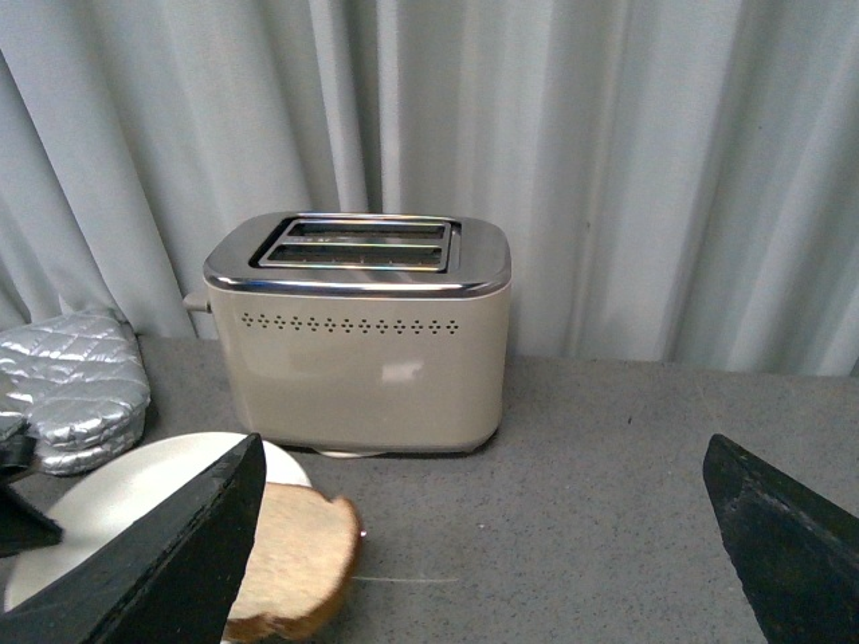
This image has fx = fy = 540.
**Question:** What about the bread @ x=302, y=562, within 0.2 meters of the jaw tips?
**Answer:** No.

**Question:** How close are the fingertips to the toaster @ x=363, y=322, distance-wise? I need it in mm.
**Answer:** 315 millimeters.

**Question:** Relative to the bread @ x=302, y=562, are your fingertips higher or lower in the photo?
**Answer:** Higher.

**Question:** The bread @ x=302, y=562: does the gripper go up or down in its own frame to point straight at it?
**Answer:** Down.

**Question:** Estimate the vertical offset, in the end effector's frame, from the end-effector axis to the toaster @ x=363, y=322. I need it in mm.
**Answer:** Down by 131 millimeters.

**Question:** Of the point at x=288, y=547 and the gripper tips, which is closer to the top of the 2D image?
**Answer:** The gripper tips.

